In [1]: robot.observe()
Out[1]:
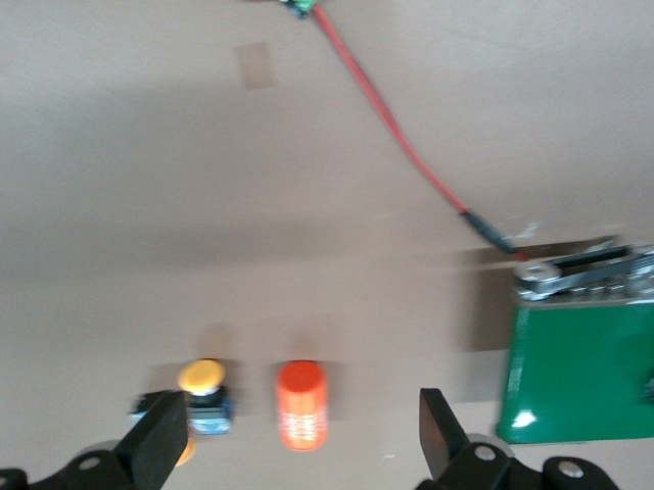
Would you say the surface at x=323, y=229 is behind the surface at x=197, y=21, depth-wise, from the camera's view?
Yes
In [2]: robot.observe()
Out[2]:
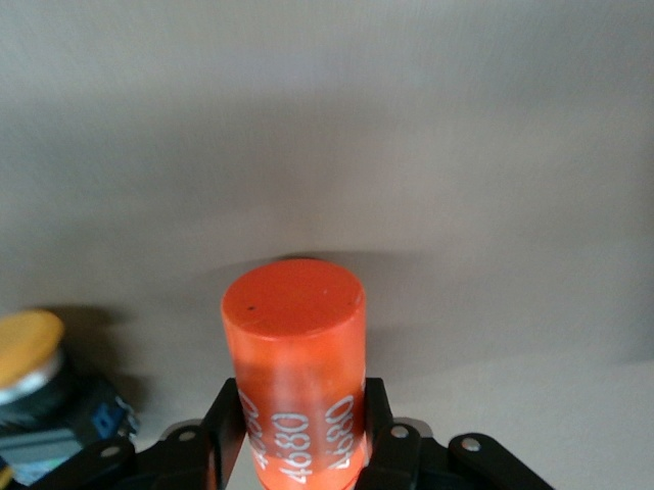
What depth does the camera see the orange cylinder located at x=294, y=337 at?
Close to 11.1 centimetres.
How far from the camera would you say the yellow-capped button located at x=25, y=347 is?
It's about 14.1 centimetres away.
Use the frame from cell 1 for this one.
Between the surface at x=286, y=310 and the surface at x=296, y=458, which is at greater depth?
The more distant is the surface at x=296, y=458.
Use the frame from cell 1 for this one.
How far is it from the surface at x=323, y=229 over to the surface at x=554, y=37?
Roughly 21.9 centimetres.
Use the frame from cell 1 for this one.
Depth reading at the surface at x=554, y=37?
27.5 centimetres, roughly.
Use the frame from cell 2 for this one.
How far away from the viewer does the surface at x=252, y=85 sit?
That's 12.5 centimetres.
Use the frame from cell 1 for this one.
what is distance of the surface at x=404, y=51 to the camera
About 27.9 centimetres from the camera.
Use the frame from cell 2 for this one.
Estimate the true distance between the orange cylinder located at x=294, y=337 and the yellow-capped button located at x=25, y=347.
Around 10.4 centimetres.
